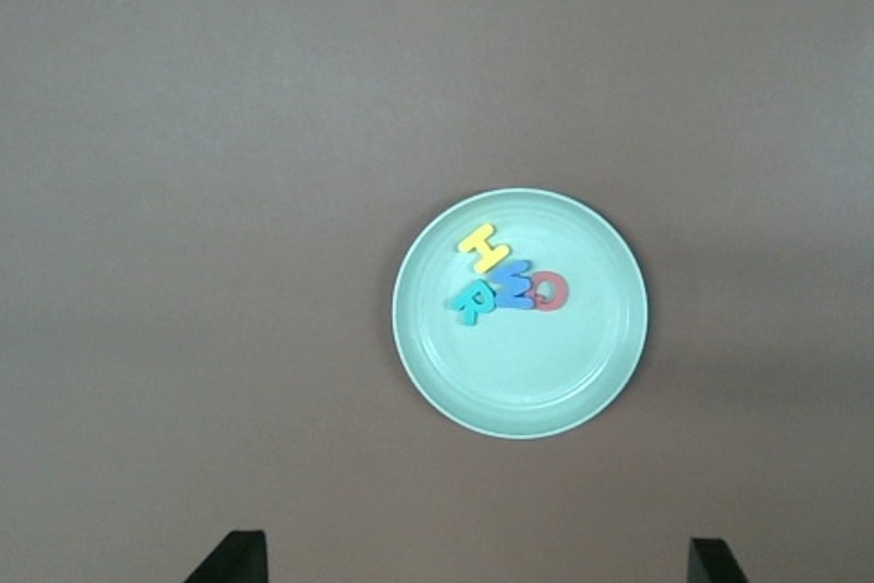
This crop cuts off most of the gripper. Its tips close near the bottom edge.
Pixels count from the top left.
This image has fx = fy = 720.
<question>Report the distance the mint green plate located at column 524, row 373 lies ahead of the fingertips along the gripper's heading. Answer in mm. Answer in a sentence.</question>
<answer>Moving straight along its axis, the tool tip reaches the level of the mint green plate after 423 millimeters.</answer>
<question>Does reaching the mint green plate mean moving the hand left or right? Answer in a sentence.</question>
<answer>To grasp the mint green plate, the jaws have to slide right.</answer>
